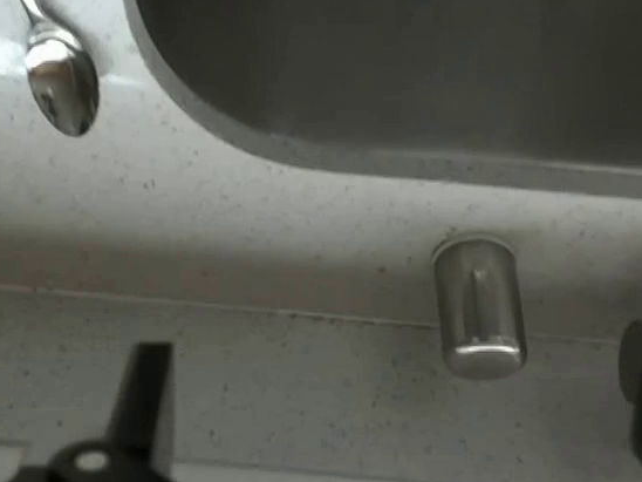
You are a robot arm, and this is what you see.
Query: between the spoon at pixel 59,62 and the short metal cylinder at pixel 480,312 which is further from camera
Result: The short metal cylinder is deeper.
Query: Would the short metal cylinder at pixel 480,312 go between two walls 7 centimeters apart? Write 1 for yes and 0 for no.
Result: 1
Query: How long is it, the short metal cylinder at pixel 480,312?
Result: Best guess, 7.7 centimeters.
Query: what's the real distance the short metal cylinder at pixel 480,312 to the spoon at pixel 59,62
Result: The distance is about 24.1 centimeters.
